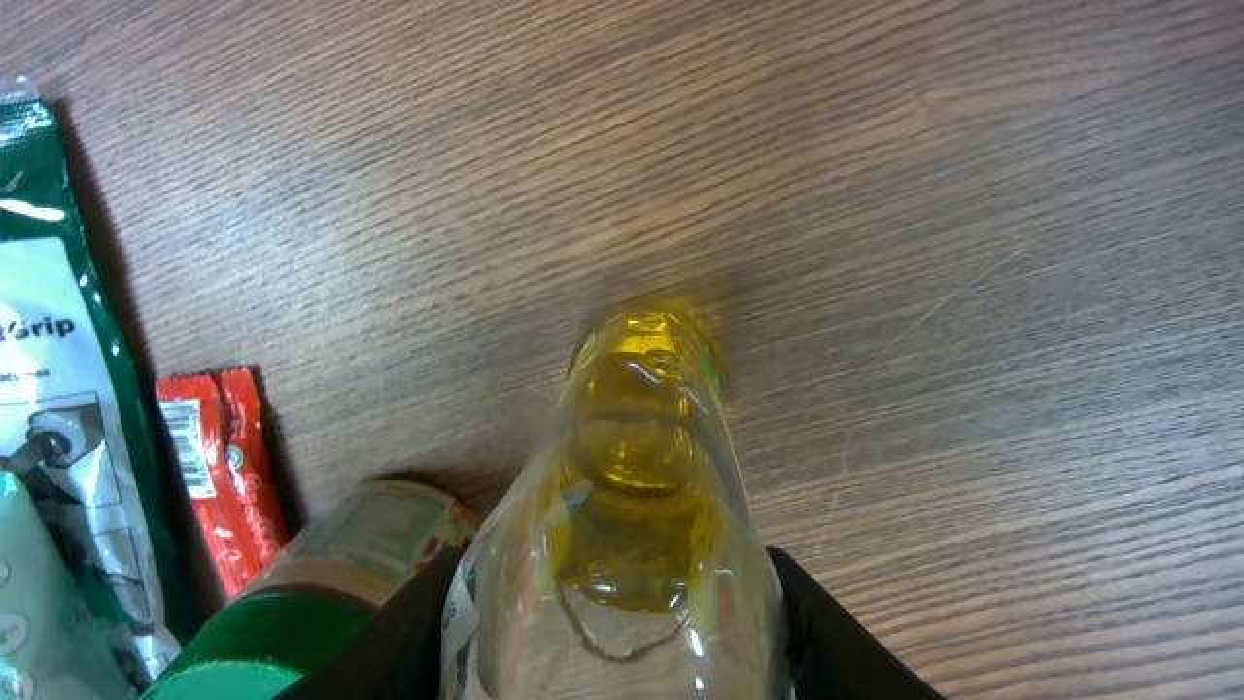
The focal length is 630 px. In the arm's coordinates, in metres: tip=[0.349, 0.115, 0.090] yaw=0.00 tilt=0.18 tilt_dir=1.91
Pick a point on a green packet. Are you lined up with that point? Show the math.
Green packet: at (74, 426)
Spot straight below the gripper: (638, 379)
Error right in the picture ≈ -0.178 m
Error up in the picture ≈ -0.016 m
Picture right, in the arm's axes = (cos(yaw), sin(yaw)) = (cos(0.00), sin(0.00)) = (1.000, 0.000)
Picture up, in the arm's axes = (-sin(yaw), cos(yaw)) = (0.000, 1.000)
Move = error right * picture right + error up * picture up = -0.178 * (1.000, 0.000) + (-0.016) * (0.000, 1.000) = (-0.178, -0.016) m
New position = tip + move = (0.349, 0.115) + (-0.178, -0.016) = (0.171, 0.099) m
Distance to move = sqrt((-0.178)^2 + (-0.016)^2) = 0.179 m
Lined up (within 0.02 m)? 0.179 >= 0.02, so no
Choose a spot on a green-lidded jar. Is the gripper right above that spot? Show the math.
Green-lidded jar: at (364, 547)
Spot straight below the gripper: (638, 379)
Error right in the picture ≈ -0.070 m
Error up in the picture ≈ -0.035 m
Picture right, in the arm's axes = (cos(yaw), sin(yaw)) = (cos(0.00), sin(0.00)) = (1.000, 0.000)
Picture up, in the arm's axes = (-sin(yaw), cos(yaw)) = (0.000, 1.000)
Move = error right * picture right + error up * picture up = -0.070 * (1.000, 0.000) + (-0.035) * (0.000, 1.000) = (-0.070, -0.035) m
New position = tip + move = (0.349, 0.115) + (-0.070, -0.035) = (0.279, 0.080) m
Distance to move = sqrt((-0.070)^2 + (-0.035)^2) = 0.078 m
Lined up (within 0.02 m)? 0.078 >= 0.02, so no
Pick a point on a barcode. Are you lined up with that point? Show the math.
Barcode: at (179, 411)
Spot straight below the gripper: (638, 379)
Error right in the picture ≈ -0.147 m
Error up in the picture ≈ -0.012 m
Picture right, in the arm's axes = (cos(yaw), sin(yaw)) = (cos(0.00), sin(0.00)) = (1.000, 0.000)
Picture up, in the arm's axes = (-sin(yaw), cos(yaw)) = (0.000, 1.000)
Move = error right * picture right + error up * picture up = -0.147 * (1.000, 0.000) + (-0.012) * (0.000, 1.000) = (-0.147, -0.012) m
New position = tip + move = (0.349, 0.115) + (-0.147, -0.012) = (0.202, 0.103) m
Distance to move = sqrt((-0.147)^2 + (-0.012)^2) = 0.147 m
Lined up (within 0.02 m)? 0.147 >= 0.02, so no
